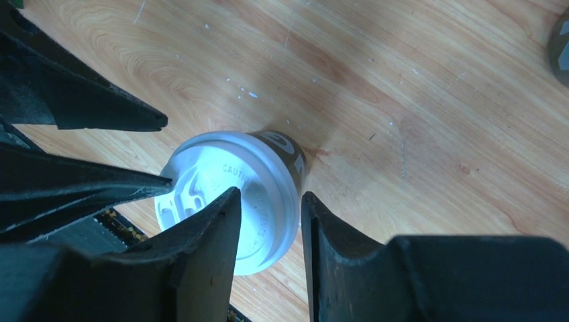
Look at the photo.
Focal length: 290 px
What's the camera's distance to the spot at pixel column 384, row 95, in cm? 21.8 cm
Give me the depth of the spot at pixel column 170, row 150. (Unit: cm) 29.1 cm
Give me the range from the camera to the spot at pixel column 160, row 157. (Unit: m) 0.297 m
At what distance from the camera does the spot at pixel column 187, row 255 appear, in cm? 7.0 cm
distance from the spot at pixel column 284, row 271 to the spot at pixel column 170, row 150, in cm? 16.7 cm
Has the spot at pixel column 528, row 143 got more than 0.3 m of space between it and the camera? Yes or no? no
